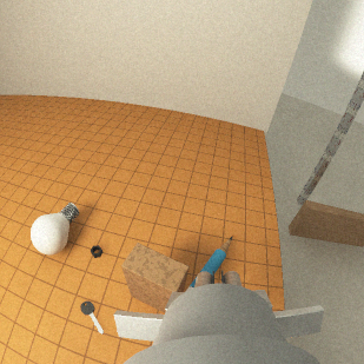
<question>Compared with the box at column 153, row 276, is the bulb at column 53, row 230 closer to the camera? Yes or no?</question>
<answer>no</answer>
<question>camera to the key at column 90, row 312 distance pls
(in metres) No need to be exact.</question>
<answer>0.25 metres</answer>
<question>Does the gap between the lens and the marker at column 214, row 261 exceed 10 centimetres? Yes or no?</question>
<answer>yes</answer>
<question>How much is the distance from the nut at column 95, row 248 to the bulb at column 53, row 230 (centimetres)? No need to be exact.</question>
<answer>7 centimetres</answer>
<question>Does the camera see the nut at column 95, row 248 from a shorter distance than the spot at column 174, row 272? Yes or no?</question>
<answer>no</answer>
